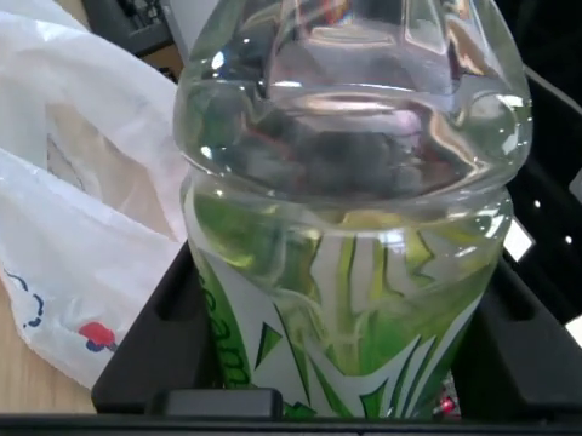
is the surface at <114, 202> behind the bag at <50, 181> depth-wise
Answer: yes
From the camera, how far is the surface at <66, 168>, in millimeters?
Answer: 325 millimeters
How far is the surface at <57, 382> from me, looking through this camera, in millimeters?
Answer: 211 millimeters
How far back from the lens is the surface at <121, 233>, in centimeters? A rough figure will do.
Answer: 20 centimeters
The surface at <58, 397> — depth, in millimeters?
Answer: 207 millimeters
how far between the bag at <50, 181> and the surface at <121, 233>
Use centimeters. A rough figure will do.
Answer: 4 centimeters
